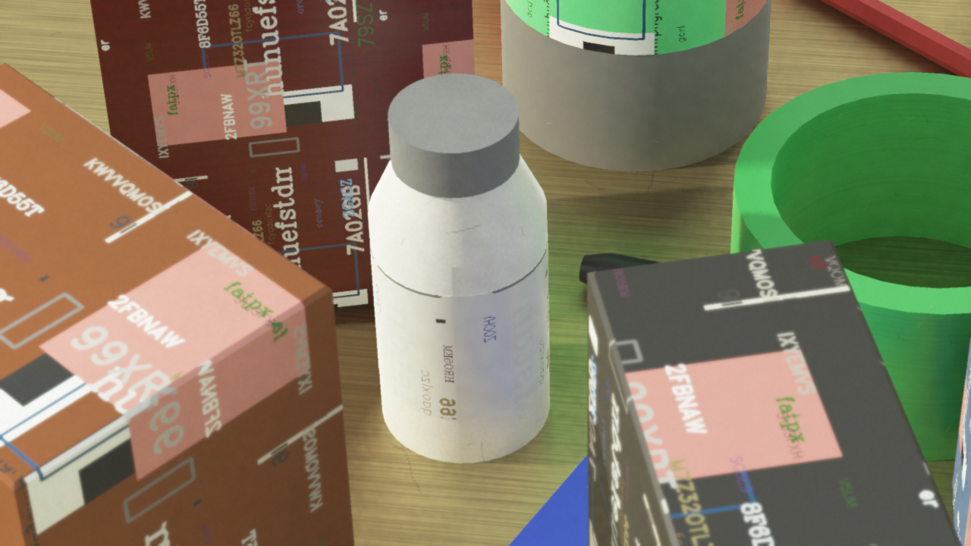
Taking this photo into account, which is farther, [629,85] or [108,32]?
[629,85]

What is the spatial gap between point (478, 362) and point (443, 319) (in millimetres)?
16

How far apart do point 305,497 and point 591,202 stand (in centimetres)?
29.3

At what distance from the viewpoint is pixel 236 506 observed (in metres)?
0.43

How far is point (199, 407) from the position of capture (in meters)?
0.41

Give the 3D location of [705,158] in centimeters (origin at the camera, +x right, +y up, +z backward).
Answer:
(6.1, 3.2, -73.4)

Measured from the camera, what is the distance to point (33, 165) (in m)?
0.44

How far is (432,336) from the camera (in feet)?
2.04

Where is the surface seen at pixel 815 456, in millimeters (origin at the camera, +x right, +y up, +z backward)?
(48, -26, -380)

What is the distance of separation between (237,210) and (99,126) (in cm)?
10.4

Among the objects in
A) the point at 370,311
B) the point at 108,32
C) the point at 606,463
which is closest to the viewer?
the point at 606,463

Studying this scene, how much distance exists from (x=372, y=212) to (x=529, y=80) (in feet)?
0.41

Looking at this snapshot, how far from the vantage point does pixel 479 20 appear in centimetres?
78.8

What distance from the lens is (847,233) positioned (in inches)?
27.72

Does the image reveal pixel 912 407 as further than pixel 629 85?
No

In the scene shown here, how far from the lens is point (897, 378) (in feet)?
2.06

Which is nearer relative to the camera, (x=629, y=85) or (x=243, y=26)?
(x=243, y=26)

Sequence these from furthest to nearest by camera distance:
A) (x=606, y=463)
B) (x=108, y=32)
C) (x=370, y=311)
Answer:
(x=370, y=311), (x=108, y=32), (x=606, y=463)

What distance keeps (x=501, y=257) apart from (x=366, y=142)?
0.219 feet

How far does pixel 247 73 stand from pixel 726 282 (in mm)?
252

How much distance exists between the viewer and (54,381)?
403 millimetres

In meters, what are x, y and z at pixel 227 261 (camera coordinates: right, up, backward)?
(-0.042, 0.002, -0.424)

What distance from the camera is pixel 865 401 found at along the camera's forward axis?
389mm
